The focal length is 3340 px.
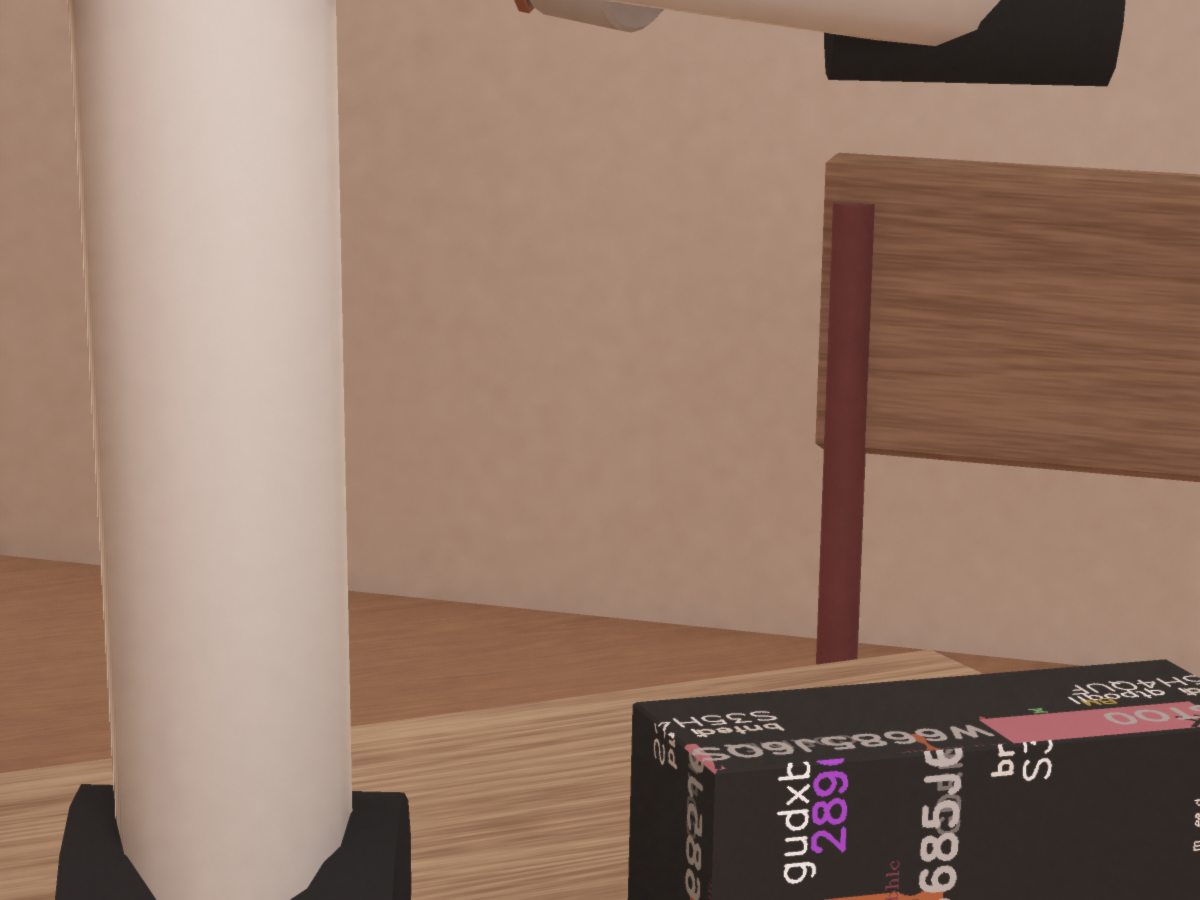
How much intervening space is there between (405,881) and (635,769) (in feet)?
0.41

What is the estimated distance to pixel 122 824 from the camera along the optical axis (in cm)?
88.4

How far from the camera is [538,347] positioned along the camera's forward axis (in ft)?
13.79

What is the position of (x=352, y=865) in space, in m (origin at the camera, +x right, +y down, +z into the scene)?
(-0.066, 0.110, 0.886)

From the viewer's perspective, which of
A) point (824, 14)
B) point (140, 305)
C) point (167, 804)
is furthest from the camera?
point (824, 14)

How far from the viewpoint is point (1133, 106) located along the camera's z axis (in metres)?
3.92

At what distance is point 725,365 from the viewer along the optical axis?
13.568 feet

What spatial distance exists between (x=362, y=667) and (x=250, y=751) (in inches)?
124.48

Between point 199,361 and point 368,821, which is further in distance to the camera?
point 368,821

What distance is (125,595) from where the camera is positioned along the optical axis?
0.85 meters

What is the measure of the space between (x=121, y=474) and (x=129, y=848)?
4.49 inches

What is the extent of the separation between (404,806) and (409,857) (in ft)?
0.10

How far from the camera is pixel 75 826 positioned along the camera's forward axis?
89.5 centimetres

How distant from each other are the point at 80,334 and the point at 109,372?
3615 millimetres

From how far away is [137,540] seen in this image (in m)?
0.83

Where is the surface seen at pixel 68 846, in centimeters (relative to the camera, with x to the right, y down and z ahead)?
(-14.2, 10.6, 89.0)

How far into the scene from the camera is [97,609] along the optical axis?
13.889 feet

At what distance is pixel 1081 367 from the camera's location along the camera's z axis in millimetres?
2165

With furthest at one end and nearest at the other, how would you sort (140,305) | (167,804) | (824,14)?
1. (824,14)
2. (167,804)
3. (140,305)

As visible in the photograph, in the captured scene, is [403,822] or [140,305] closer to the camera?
[140,305]

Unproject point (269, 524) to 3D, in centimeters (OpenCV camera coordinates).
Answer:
(-8.2, 1.9, 82.9)

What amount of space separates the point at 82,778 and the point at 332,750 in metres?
0.50

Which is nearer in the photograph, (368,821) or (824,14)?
(368,821)
